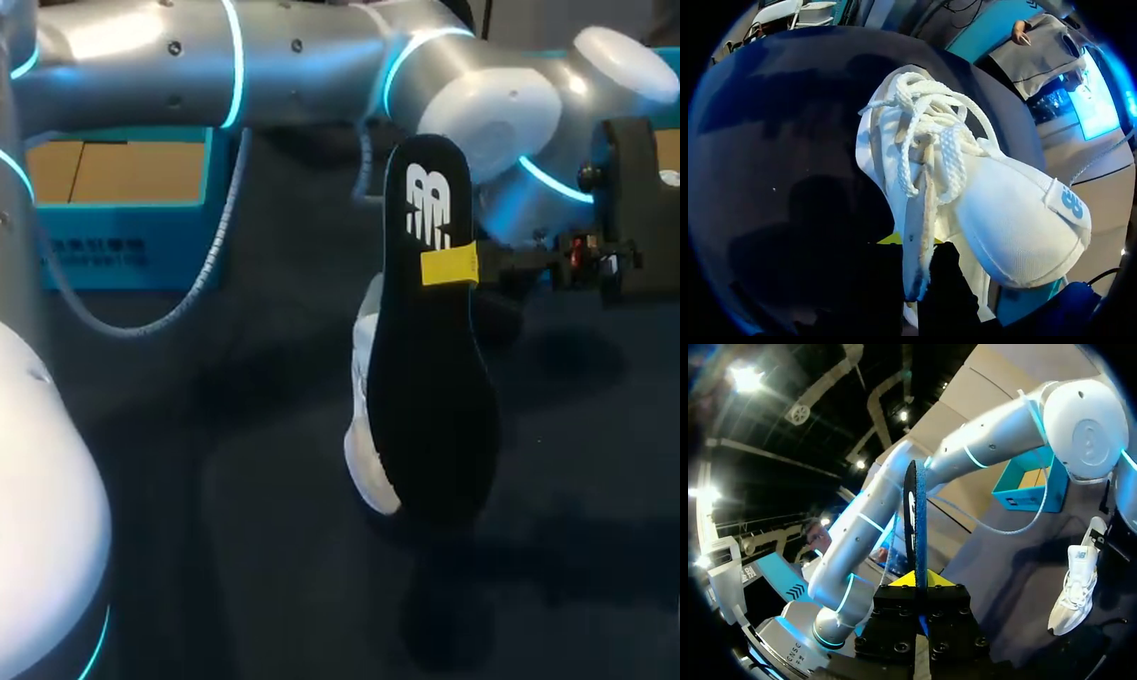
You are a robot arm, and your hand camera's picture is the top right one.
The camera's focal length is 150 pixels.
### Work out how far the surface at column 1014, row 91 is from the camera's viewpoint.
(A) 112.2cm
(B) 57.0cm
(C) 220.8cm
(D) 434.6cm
B

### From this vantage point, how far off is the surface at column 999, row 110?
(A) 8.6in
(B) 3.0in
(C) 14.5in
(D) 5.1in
C

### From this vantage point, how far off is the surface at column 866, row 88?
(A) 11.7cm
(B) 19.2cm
B

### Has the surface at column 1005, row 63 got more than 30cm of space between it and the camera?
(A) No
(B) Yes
B

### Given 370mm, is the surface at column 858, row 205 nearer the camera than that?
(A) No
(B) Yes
B

